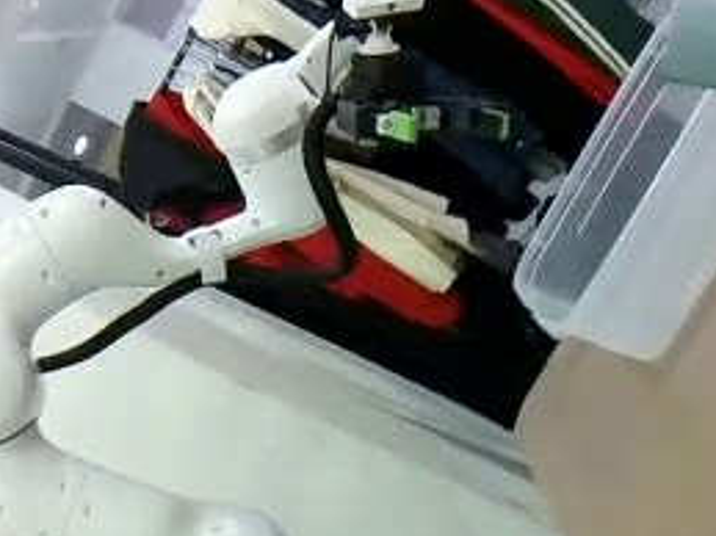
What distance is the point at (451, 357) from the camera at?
238 centimetres
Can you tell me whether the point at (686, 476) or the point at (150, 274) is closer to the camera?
the point at (686, 476)
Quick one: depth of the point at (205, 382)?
199 centimetres
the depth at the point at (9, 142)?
224 centimetres
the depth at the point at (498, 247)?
214 centimetres
